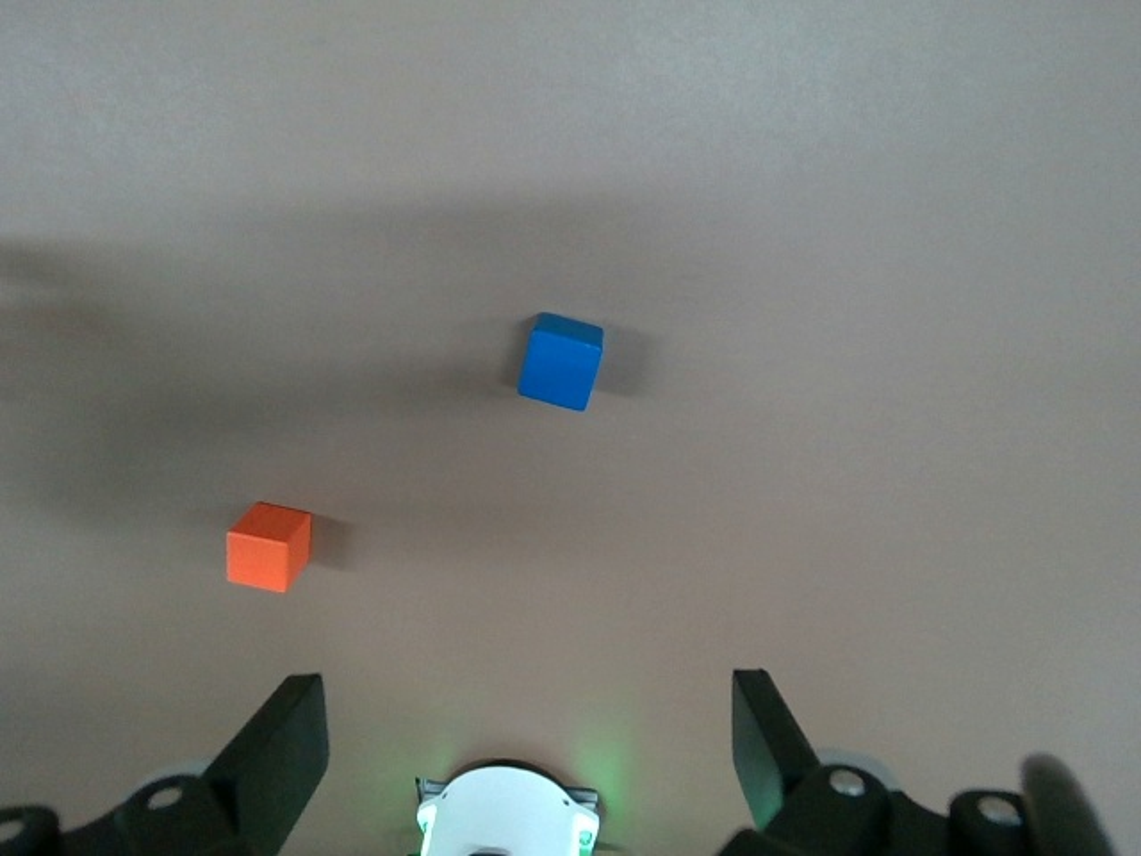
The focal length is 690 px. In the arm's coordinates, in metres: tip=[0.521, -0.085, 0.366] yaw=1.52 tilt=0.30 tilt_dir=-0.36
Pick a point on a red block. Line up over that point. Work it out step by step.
Red block: pixel (271, 539)
Where the gripper would land: (601, 315)
Error right in the image ≈ -0.259 m
Error up in the image ≈ -0.173 m
Image right, in the arm's axes = (cos(yaw), sin(yaw)) = (cos(1.52), sin(1.52)) = (0.051, 0.999)
Image up, in the arm's axes = (-sin(yaw), cos(yaw)) = (-0.999, 0.051)
Move = error right · image right + error up · image up = -0.259 · (0.051, 0.999) + (-0.173) · (-0.999, 0.051) = (0.160, -0.268) m
Target = tip + move = (0.521, -0.085) + (0.160, -0.268) = (0.681, -0.353) m
Distance to move = √(0.160² + (-0.268)²) = 0.312 m
Lined up to begin with (within 0.02 m)? 0.312 ≥ 0.02, so no
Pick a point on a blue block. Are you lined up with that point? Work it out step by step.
Blue block: pixel (564, 348)
Where the gripper would land: (601, 315)
Error right in the image ≈ -0.022 m
Error up in the image ≈ -0.012 m
Image right, in the arm's axes = (cos(yaw), sin(yaw)) = (cos(1.52), sin(1.52)) = (0.051, 0.999)
Image up, in the arm's axes = (-sin(yaw), cos(yaw)) = (-0.999, 0.051)
Move = error right · image right + error up · image up = -0.022 · (0.051, 0.999) + (-0.012) · (-0.999, 0.051) = (0.011, -0.023) m
Target = tip + move = (0.521, -0.085) + (0.011, -0.023) = (0.532, -0.108) m
Distance to move = √(0.011² + (-0.023)²) = 0.025 m
Lined up (within 0.02 m)? 0.025 ≥ 0.02, so no
